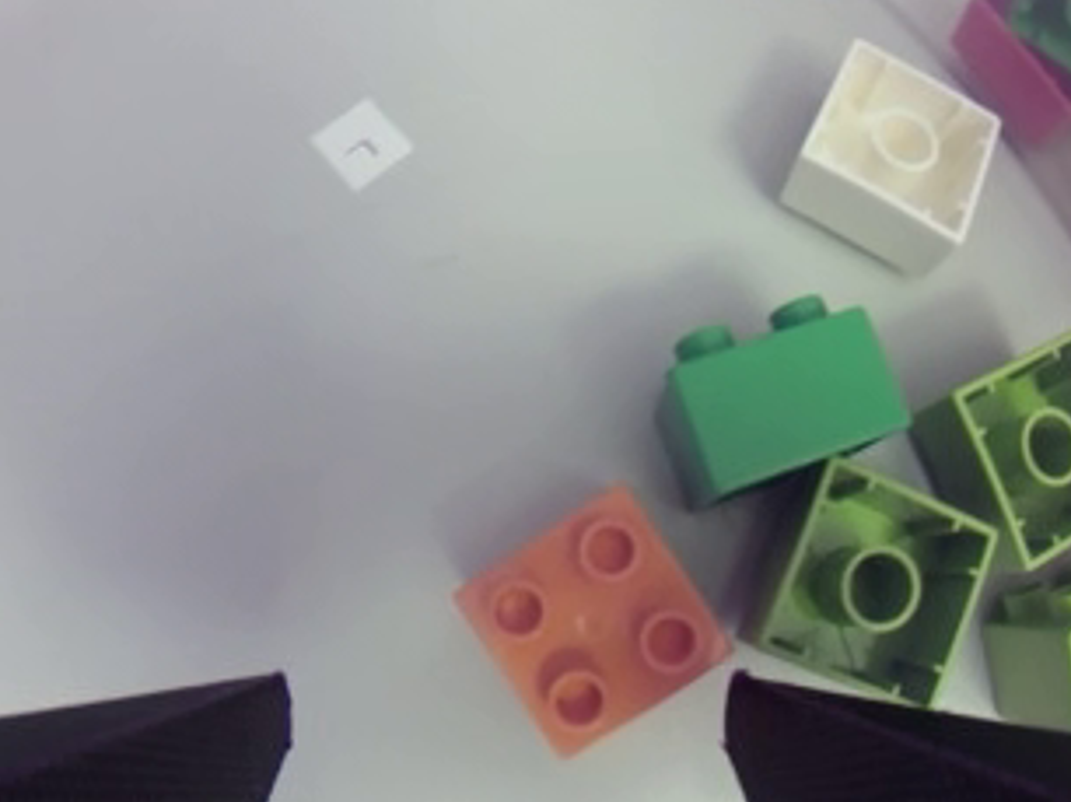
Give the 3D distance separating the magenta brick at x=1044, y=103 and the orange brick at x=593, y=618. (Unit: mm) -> About 131 mm apart.
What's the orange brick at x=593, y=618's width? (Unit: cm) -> 3.0 cm wide.
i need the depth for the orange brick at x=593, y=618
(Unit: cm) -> Roughly 11.7 cm.
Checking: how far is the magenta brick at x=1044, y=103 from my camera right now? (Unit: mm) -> Depth: 117 mm.
